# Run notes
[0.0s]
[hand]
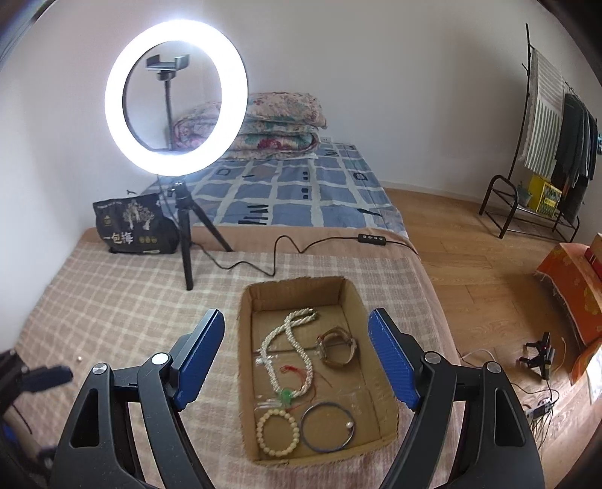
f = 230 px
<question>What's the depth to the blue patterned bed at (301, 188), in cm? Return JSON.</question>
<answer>{"value_cm": 80.3}</answer>
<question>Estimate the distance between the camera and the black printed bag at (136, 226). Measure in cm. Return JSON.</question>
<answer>{"value_cm": 45.1}</answer>
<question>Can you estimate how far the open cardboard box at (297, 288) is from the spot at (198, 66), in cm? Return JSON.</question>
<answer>{"value_cm": 154.6}</answer>
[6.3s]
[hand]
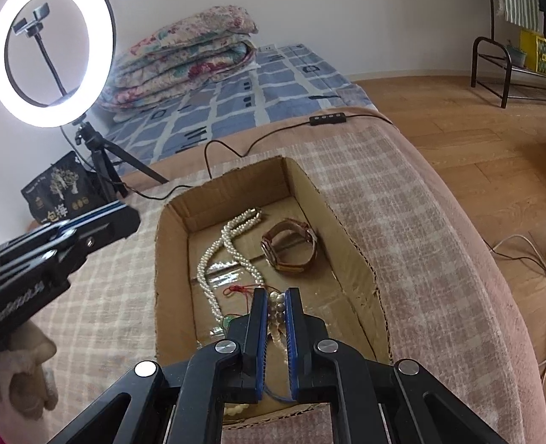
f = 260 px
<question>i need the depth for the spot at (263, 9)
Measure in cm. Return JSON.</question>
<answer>{"value_cm": 109.1}</answer>
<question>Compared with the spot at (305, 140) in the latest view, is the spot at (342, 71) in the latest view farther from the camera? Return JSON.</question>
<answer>{"value": true}</answer>
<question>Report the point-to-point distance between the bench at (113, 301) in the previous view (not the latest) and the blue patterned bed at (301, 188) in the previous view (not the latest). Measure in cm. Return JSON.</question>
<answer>{"value_cm": 67.8}</answer>
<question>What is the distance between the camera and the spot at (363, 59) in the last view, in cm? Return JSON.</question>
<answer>{"value_cm": 132.3}</answer>
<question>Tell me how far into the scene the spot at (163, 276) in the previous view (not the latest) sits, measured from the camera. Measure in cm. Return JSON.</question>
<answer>{"value_cm": 43.5}</answer>
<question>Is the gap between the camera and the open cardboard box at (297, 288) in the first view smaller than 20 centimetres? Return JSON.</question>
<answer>{"value": false}</answer>
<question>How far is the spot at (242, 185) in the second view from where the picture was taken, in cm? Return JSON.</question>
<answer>{"value_cm": 32.5}</answer>
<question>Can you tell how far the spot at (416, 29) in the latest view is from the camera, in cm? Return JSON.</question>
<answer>{"value_cm": 112.8}</answer>
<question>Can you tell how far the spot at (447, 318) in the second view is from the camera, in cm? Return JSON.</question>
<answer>{"value_cm": 18.8}</answer>
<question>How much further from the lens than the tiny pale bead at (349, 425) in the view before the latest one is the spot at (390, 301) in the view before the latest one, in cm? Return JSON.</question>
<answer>{"value_cm": 17.4}</answer>
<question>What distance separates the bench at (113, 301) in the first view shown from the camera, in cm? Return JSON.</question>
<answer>{"value_cm": 36.8}</answer>
